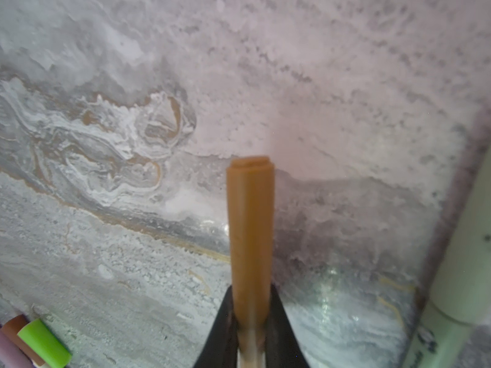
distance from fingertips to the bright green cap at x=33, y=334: 185 mm
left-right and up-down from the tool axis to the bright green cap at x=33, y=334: left: 165 mm, down: 79 mm
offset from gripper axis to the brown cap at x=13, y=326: left: 186 mm, down: 80 mm
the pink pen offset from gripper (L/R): left: 233 mm
